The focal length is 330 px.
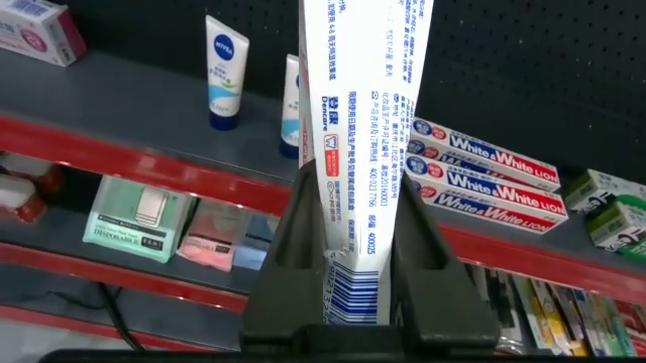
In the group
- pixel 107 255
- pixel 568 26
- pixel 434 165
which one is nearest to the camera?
pixel 434 165

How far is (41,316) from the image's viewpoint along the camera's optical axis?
36.24 inches

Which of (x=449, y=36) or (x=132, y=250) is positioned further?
(x=132, y=250)

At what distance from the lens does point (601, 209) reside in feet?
1.454

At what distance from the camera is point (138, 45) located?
47.6 centimetres

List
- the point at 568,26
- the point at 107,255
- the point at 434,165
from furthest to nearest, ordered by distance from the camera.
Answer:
the point at 107,255 > the point at 568,26 > the point at 434,165

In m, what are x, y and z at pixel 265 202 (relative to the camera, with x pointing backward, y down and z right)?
(-0.380, 0.021, -0.056)

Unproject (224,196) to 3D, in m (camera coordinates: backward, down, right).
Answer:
(-0.381, 0.014, -0.104)

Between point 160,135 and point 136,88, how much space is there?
92mm

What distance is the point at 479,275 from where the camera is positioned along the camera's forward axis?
789 millimetres

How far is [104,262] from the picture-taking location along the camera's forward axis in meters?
0.675

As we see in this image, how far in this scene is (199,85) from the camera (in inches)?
17.64

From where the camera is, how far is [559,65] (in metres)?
0.528

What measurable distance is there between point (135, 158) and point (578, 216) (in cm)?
57.3

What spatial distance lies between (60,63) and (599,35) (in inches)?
29.47

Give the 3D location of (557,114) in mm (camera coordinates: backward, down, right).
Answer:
(-575, -123, 427)

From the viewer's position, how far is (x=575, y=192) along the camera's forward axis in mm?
460

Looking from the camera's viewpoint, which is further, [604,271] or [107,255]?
[107,255]

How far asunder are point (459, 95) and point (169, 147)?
1.574 feet

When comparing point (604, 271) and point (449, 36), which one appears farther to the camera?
point (449, 36)

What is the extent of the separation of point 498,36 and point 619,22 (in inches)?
6.56

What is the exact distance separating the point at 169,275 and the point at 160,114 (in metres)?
0.422

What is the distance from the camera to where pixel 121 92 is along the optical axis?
40.7cm
